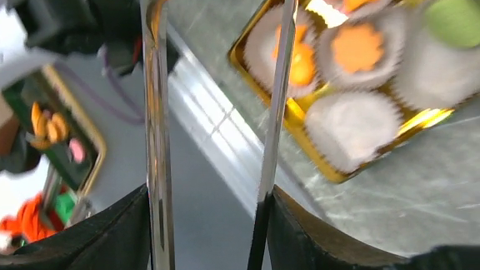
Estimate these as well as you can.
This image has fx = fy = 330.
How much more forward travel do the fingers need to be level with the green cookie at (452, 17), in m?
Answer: About 0.135 meters.
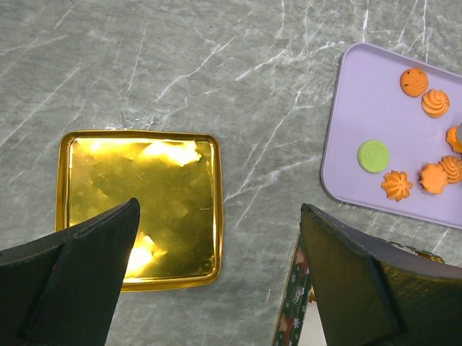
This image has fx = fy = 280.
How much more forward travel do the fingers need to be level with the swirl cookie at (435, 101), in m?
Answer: About 0.258 meters.
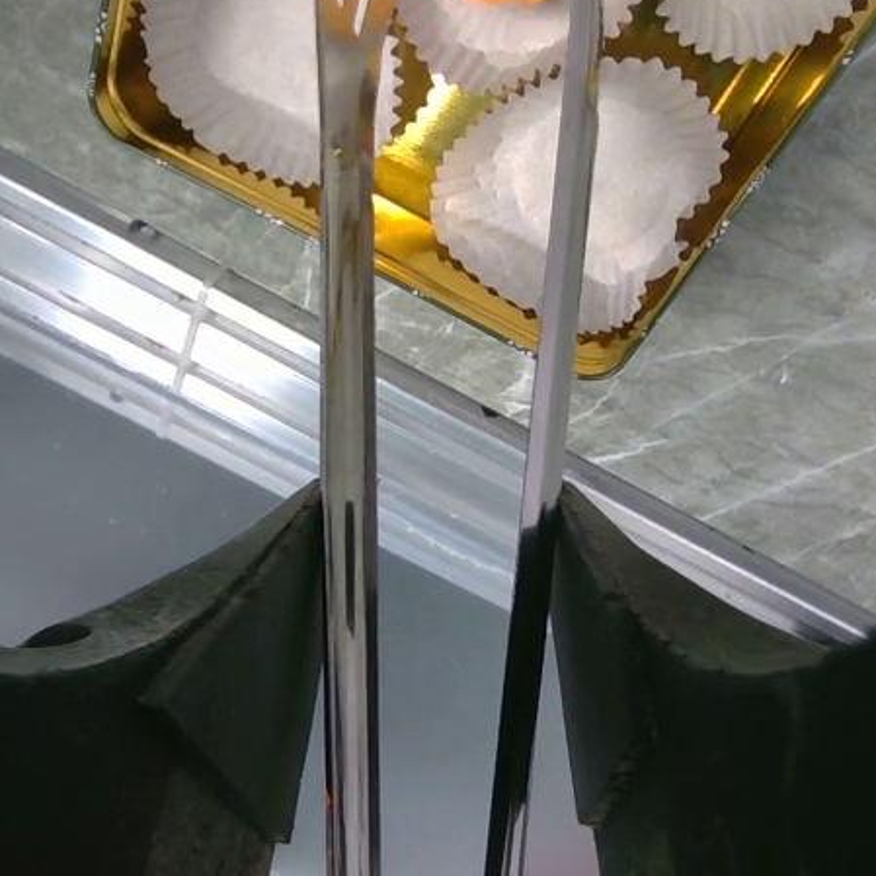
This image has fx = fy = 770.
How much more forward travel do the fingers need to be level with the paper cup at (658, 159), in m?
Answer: About 0.116 meters.
